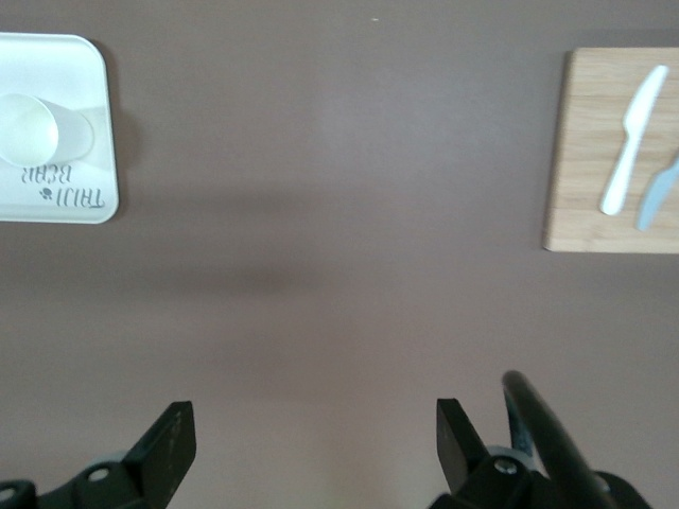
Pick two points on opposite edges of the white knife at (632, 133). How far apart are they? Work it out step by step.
Physical size ~ 16.9 cm
Endpoints: (606, 213), (654, 68)
Size in pixels = sqrt((654 - 606)**2 + (213 - 68)**2) = 153 px
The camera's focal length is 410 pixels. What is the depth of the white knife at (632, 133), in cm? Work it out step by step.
Distance from the camera = focal length * physical size / size in pixels = 410 * 16.9 / 153 = 45.3 cm
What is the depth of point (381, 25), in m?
0.472
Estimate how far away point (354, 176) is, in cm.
51.4
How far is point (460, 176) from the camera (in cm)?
51.2
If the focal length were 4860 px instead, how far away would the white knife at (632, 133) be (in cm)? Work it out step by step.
Distance from the camera = focal length * physical size / size in pixels = 4860 * 16.9 / 153 = 536.8 cm
